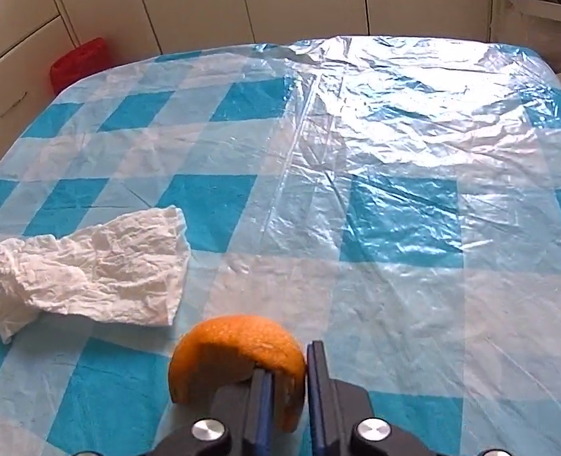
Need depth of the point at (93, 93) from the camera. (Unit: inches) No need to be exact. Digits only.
14
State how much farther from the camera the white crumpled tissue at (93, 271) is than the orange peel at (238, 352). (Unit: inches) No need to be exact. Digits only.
3
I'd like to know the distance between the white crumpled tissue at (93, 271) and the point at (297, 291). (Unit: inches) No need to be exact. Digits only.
4
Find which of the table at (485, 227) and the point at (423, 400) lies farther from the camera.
table at (485, 227)
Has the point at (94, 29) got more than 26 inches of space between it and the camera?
yes
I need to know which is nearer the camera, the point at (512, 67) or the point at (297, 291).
point at (297, 291)
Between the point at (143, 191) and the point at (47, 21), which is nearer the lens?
point at (143, 191)
